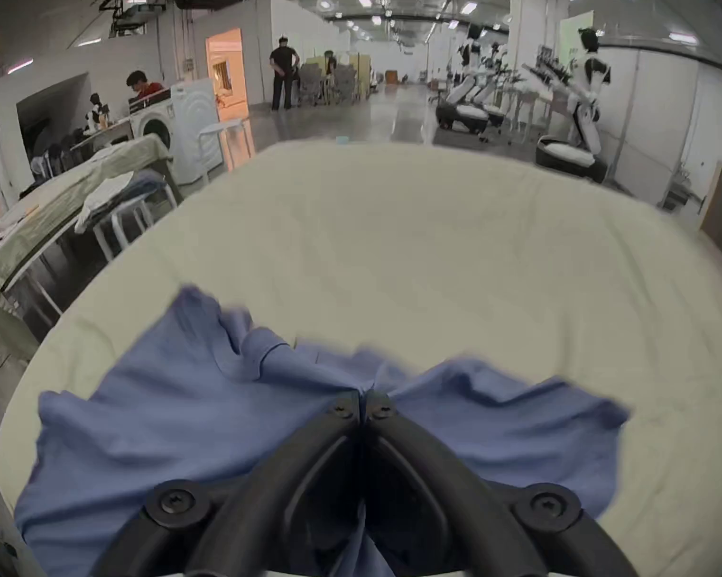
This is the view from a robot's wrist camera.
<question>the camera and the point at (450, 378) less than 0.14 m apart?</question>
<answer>no</answer>
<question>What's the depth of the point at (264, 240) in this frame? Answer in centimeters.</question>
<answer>about 37.4 cm</answer>
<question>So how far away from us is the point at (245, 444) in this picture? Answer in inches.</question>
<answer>about 5.8 in</answer>
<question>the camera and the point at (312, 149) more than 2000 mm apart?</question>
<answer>no</answer>
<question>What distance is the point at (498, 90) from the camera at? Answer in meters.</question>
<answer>about 3.386 m</answer>
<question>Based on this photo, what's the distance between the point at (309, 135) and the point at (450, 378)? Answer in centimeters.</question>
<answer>about 375.0 cm</answer>
